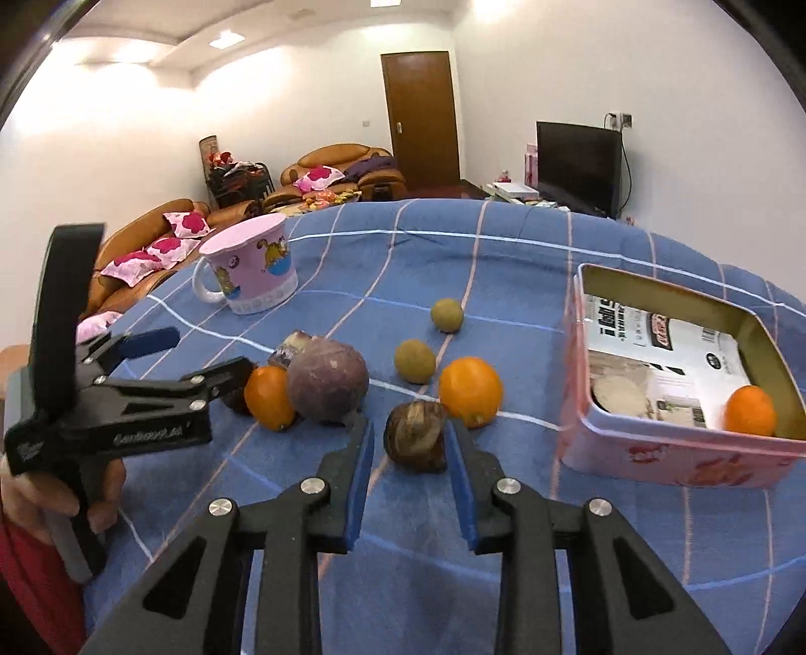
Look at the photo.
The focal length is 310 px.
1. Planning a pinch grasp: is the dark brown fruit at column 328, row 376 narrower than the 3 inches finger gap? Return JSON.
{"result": true}
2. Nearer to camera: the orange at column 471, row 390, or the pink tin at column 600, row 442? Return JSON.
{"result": "pink tin"}
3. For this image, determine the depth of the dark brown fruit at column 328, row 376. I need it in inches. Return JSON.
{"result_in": 5.9}
